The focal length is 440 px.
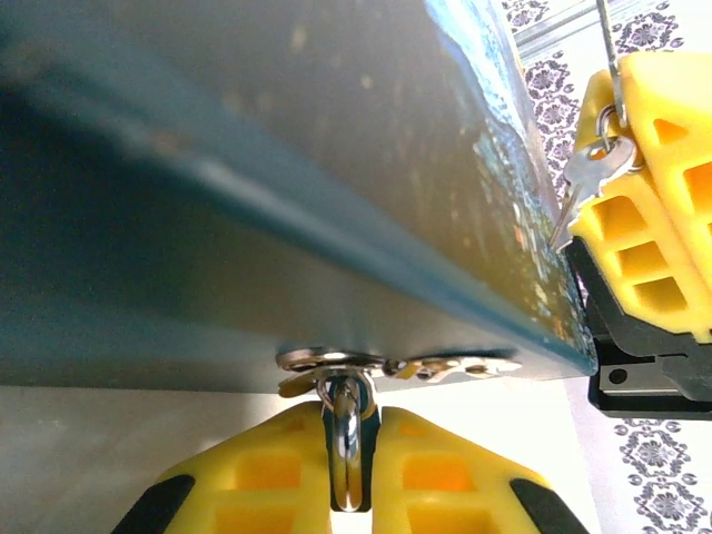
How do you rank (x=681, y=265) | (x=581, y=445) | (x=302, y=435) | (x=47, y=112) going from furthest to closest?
(x=581, y=445), (x=681, y=265), (x=302, y=435), (x=47, y=112)

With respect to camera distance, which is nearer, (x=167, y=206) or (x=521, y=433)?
(x=167, y=206)

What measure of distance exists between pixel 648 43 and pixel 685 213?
67.7 cm

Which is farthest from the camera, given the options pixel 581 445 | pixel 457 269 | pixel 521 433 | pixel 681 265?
pixel 581 445

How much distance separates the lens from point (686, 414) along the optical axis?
0.130 m

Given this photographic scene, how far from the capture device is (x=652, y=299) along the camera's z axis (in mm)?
109

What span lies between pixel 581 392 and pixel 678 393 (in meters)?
0.510

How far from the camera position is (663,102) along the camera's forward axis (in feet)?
0.278

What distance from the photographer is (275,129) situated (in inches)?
1.42

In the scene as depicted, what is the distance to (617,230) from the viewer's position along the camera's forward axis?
0.105 metres

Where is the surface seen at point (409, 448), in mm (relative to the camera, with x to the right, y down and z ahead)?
(10, 30, 73)

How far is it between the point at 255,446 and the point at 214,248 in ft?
0.152

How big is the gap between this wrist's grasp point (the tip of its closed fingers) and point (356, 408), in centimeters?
2.3

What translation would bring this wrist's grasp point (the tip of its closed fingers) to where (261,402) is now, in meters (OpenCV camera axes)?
(-0.023, 0.000, 0.020)

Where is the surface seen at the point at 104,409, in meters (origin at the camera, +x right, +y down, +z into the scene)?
(-0.045, 0.026, 0.080)

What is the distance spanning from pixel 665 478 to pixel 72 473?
662 millimetres

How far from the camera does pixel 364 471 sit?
6.9cm

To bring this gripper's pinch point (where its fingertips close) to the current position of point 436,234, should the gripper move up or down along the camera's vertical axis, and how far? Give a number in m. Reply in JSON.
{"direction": "up", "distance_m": 0.039}

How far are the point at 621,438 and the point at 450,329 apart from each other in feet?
2.057

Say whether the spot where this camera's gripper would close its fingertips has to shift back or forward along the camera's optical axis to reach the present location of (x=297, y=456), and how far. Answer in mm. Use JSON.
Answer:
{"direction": "back", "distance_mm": 23}

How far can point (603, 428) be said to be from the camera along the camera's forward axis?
0.563m

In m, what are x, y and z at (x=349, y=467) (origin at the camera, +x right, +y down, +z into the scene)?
(0.000, 0.030, 0.067)

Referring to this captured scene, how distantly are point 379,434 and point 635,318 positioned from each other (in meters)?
0.079

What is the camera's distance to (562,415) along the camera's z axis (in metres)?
0.472

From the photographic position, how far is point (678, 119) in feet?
0.278

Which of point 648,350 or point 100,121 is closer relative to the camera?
point 100,121

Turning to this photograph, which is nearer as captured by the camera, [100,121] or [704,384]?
[100,121]
